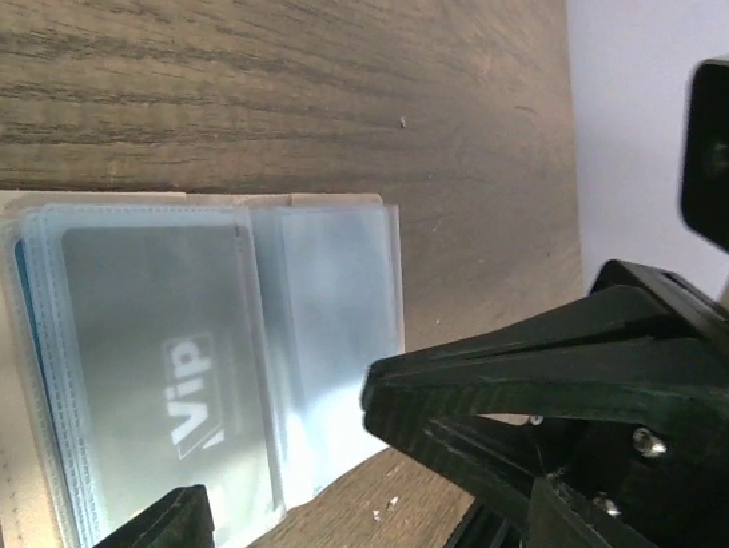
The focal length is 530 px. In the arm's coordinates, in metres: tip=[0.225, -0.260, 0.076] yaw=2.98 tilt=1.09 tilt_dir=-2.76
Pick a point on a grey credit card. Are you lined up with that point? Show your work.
Grey credit card: at (148, 361)
Spot straight below the gripper: (151, 474)
Offset right in the picture ≈ -0.001 m
Offset up in the picture ≈ 0.027 m
Picture right, in the arm's axes = (cos(yaw), sin(yaw)) = (cos(2.98), sin(2.98)) = (-0.987, 0.161)
Picture up, in the arm's axes = (-sin(yaw), cos(yaw)) = (-0.161, -0.987)
Move = offset right × picture right + offset up × picture up = -0.001 × (-0.987, 0.161) + 0.027 × (-0.161, -0.987) = (-0.003, -0.027) m
Goal = tip + move = (0.225, -0.260) + (-0.003, -0.027) = (0.222, -0.287) m
Length of the move = √((-0.003)² + (-0.027)²) = 0.027 m
Lined up (within 0.02 m)? 0.027 ≥ 0.02, so no
